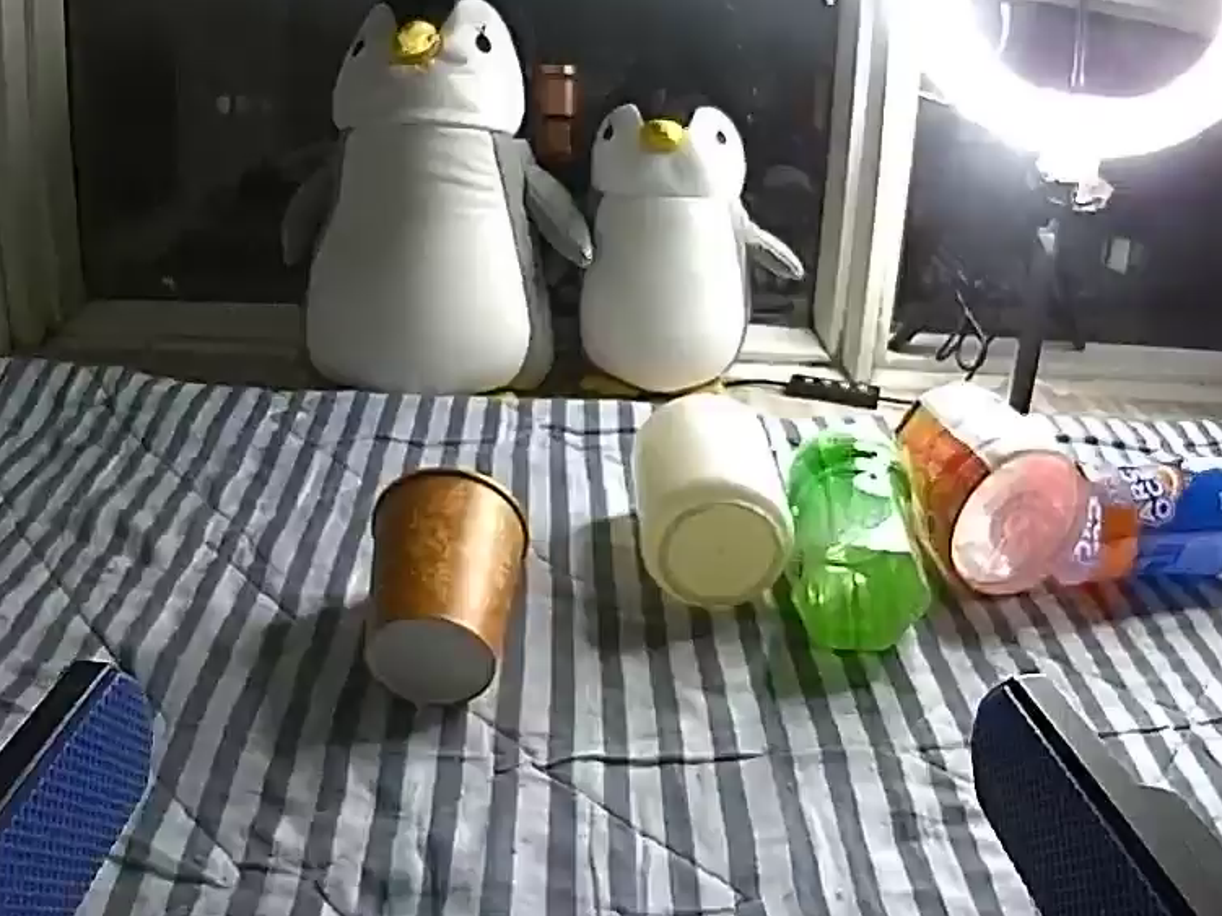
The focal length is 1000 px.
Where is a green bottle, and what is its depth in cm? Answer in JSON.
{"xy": [861, 584], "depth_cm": 42.7}
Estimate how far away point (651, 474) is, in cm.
48.9
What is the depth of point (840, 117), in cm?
75.6
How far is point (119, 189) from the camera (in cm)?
82.6
